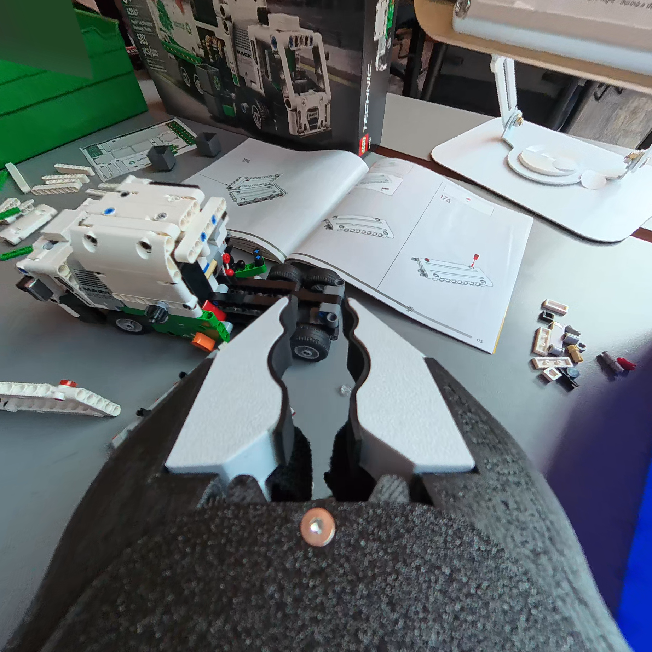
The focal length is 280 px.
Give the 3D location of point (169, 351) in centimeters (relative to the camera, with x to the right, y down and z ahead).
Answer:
(-12.3, 1.9, 22.2)

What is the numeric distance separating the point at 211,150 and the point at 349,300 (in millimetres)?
368

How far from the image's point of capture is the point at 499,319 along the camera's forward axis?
0.228m

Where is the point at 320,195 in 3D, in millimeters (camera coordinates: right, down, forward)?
(-6, -138, 302)

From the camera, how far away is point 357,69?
28.5cm

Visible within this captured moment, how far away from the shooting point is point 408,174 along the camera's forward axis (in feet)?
0.991

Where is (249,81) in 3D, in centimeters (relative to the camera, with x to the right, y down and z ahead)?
(-9.3, -29.9, 35.1)

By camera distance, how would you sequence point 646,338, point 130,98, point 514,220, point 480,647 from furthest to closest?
point 130,98 > point 514,220 > point 646,338 > point 480,647

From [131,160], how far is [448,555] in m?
0.519

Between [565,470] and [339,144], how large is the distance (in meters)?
0.378

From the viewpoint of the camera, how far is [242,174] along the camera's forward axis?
35.0cm

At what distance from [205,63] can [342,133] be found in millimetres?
206

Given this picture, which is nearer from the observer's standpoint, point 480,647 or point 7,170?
point 480,647

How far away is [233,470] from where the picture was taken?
0.205 feet

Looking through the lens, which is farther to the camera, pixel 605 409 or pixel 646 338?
pixel 646 338

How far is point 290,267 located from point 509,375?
0.180 m

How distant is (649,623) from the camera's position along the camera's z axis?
0.387ft

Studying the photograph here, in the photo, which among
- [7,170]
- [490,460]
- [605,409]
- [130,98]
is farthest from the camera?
[130,98]

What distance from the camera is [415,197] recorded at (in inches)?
11.30

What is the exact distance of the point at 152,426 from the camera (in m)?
0.071

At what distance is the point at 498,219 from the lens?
28.9 cm

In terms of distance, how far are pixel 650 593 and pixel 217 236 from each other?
0.945ft
